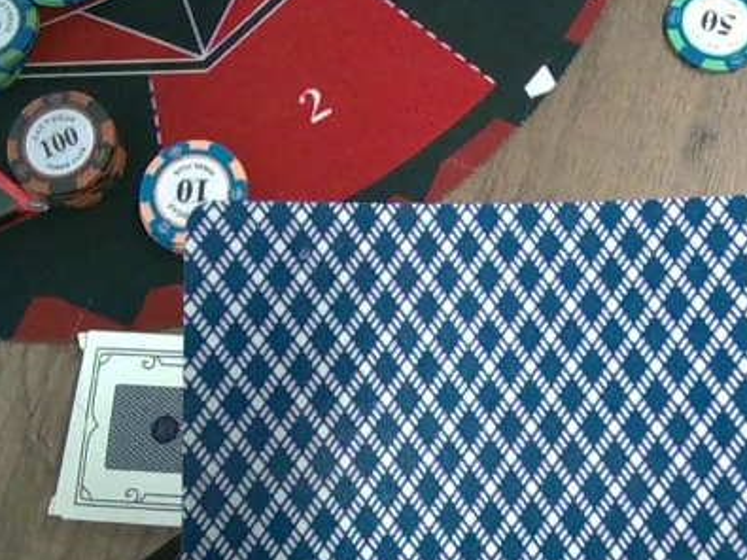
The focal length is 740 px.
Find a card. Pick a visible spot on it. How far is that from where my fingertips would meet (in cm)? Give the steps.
Where the fingertips would meet: pixel (490, 556), depth ≈ 9.5 cm
Card: pixel (120, 477), depth ≈ 24.9 cm
Ahead = object depth − fingertip depth = 24.9 − 9.5 = 15.4 cm
Right of the fingertips ≈ -12.4 cm
Down from the fingertips ≈ 3.0 cm
Distance = √(ahead² + right² + down²) = √(15.4² + (-12.4)² + 3.0²) = 20.0 cm
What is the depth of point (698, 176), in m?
0.282
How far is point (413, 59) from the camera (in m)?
0.293
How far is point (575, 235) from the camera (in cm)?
7.4
